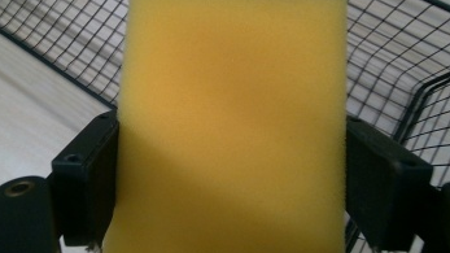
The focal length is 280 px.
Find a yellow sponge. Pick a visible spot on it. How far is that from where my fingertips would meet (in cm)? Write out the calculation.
Where the fingertips would meet: at (218, 121), depth ~ 11.2 cm
Yellow sponge: at (232, 113), depth ~ 8.1 cm
Forward = object depth - fingertip depth = 8.1 - 11.2 = -3.1 cm
Right of the fingertips ~ 0.2 cm
Down from the fingertips ~ -0.4 cm
Distance = sqrt(forward**2 + right**2 + down**2) = sqrt((-3.1)**2 + 0.2**2 + (-0.4)**2) = 3.1 cm
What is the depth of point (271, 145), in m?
0.080
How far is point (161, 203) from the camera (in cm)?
8.1
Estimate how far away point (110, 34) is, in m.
0.247
